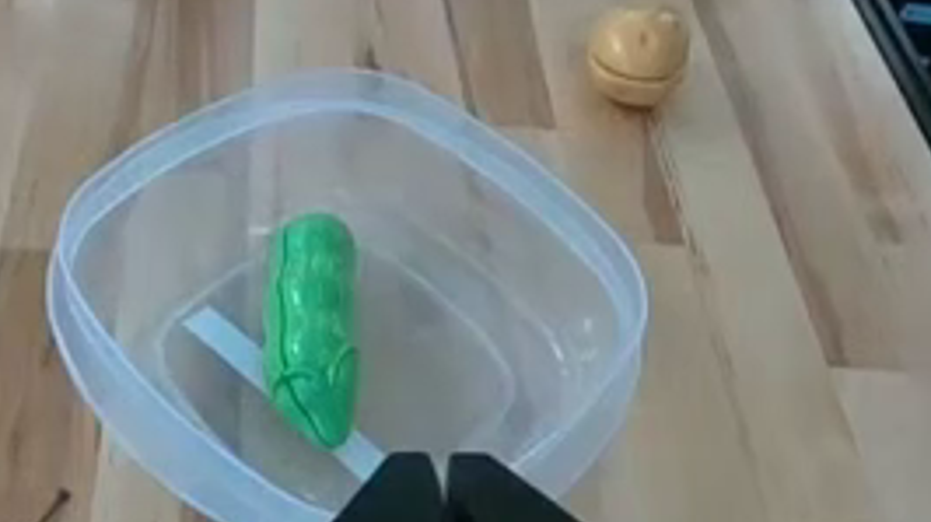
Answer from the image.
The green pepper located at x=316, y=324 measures 3.1 cm across.
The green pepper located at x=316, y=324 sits 36.9 cm from the camera.
